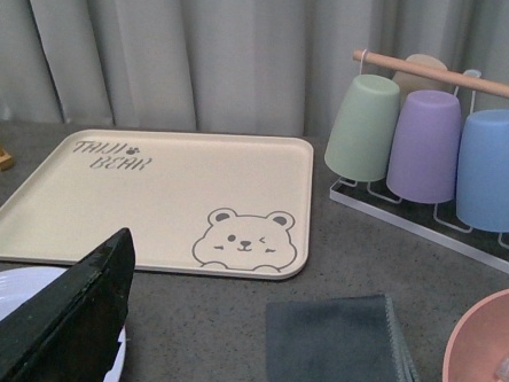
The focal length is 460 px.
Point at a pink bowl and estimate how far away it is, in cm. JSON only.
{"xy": [475, 366], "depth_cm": 33.7}
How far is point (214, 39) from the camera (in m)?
0.665
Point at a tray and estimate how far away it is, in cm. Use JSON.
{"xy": [210, 203], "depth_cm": 57.9}
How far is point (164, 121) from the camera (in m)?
0.739
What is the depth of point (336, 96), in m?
0.699
